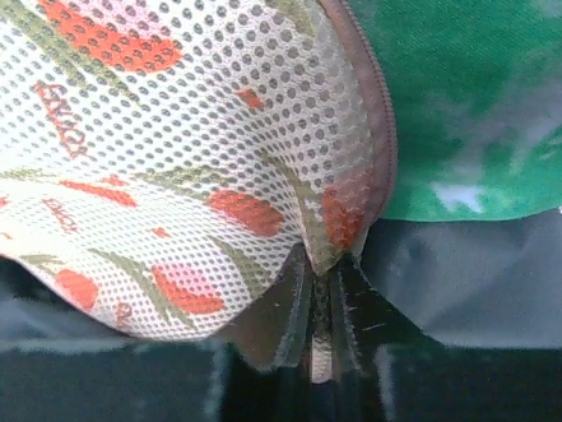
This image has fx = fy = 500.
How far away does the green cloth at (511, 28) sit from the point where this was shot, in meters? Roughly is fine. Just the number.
0.10
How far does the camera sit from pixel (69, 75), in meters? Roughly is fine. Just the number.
0.14
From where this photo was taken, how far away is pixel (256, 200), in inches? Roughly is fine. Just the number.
6
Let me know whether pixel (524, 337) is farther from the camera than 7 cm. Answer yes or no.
yes
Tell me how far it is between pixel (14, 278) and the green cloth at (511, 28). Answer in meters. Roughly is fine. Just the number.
0.24
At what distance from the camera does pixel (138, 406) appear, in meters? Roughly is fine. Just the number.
0.03
